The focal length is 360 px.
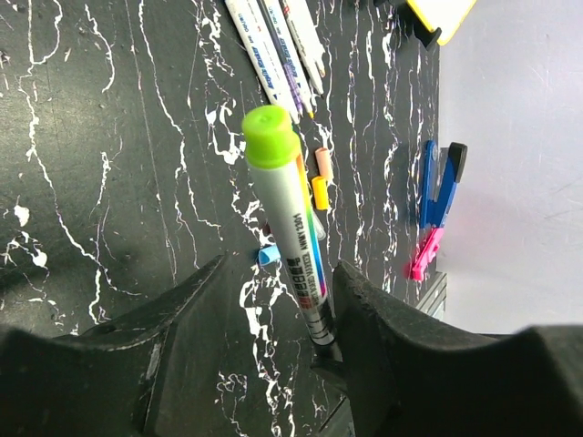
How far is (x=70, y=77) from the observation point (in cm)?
16.8

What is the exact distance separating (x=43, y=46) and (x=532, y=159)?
705mm

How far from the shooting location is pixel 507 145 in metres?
0.629

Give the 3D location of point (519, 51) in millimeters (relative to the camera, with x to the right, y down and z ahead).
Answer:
(389, -281, 585)

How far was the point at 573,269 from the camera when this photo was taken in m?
0.622

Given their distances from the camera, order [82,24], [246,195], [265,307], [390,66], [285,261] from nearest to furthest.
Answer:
[285,261], [82,24], [246,195], [265,307], [390,66]

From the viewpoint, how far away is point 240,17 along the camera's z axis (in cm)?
23.9

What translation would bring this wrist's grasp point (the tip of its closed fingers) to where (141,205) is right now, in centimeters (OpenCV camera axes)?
(-8.0, -2.8, 5.4)

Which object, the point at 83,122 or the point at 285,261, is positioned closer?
the point at 285,261

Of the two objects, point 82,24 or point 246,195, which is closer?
point 82,24

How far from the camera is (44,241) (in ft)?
0.545

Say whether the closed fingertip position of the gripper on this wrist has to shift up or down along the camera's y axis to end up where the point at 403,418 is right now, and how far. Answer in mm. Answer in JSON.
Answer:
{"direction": "down", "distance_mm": 18}

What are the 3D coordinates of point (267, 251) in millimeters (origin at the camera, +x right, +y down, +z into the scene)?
(-14, 24, 286)

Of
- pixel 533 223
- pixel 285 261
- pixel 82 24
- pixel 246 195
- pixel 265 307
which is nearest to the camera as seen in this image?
pixel 285 261

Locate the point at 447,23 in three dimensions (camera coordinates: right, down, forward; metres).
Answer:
(0.230, -0.279, 0.498)

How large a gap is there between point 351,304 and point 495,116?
66.7 centimetres

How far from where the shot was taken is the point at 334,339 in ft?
0.445

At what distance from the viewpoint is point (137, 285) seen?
0.676 feet

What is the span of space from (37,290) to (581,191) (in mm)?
743

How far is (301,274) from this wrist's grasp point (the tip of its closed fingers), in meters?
0.053

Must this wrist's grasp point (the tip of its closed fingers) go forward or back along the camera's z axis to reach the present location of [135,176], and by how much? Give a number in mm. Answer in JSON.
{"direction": "forward", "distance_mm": 50}

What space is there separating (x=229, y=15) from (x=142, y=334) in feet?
0.775

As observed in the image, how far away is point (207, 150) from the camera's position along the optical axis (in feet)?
0.778

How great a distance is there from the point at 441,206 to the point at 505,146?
17.3 cm

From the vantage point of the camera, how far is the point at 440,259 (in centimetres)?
76.3

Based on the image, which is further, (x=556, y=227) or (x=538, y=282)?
(x=538, y=282)

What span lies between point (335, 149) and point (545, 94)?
45.2cm
